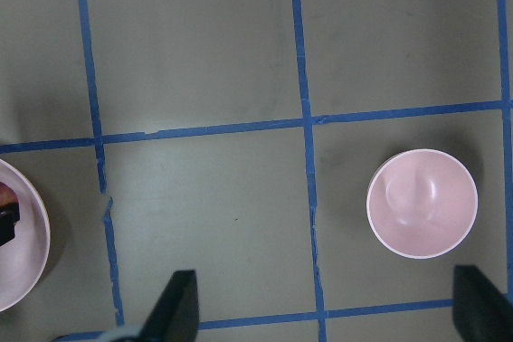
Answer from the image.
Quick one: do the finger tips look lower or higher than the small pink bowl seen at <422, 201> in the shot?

lower

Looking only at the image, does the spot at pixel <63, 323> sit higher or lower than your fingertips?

lower

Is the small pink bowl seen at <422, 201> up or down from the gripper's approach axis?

down

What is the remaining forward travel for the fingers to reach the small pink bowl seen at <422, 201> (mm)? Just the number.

337

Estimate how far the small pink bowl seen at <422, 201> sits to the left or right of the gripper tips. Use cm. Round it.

right: 14

